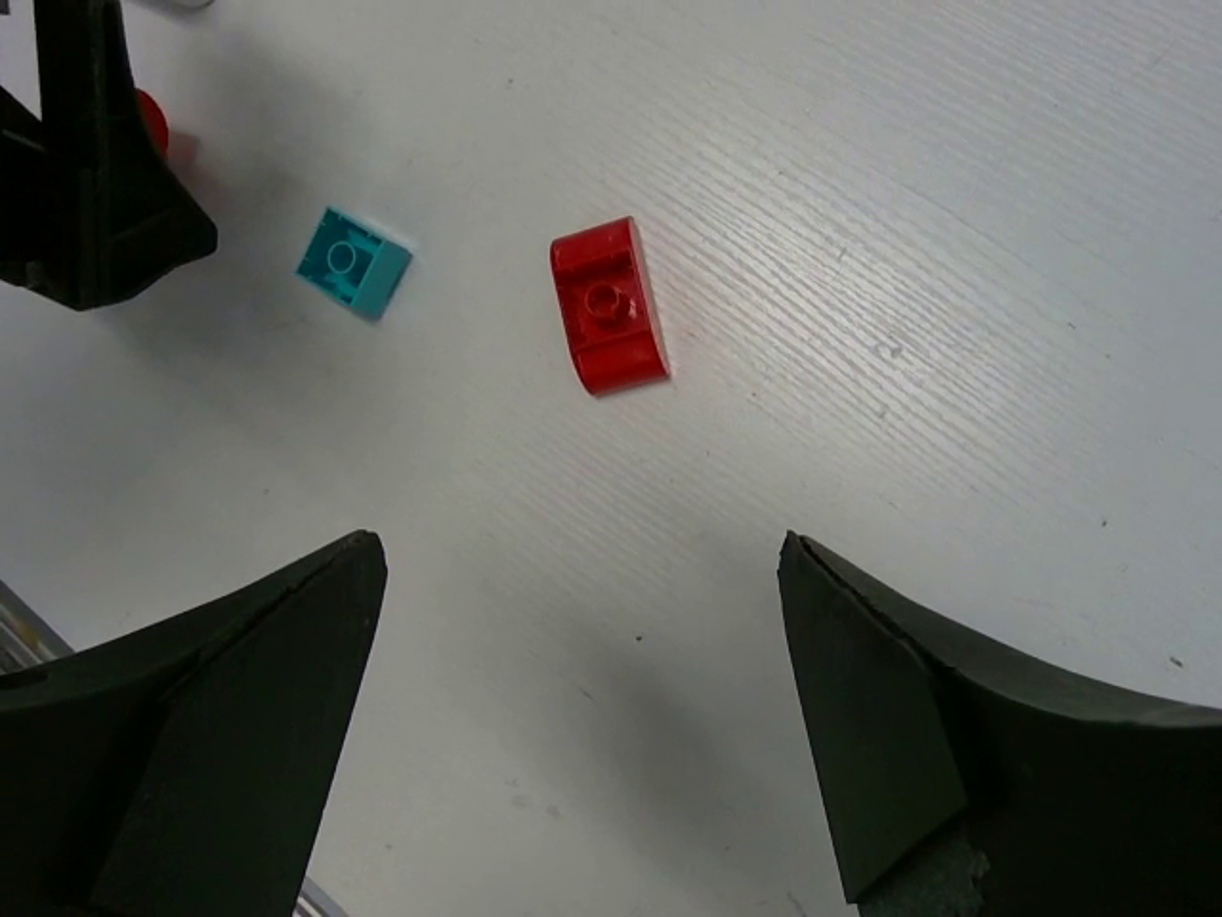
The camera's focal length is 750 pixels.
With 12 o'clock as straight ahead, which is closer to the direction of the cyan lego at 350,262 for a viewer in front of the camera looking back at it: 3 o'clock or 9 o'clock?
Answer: 3 o'clock
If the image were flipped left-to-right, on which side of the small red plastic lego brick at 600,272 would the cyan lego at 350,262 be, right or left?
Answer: Right
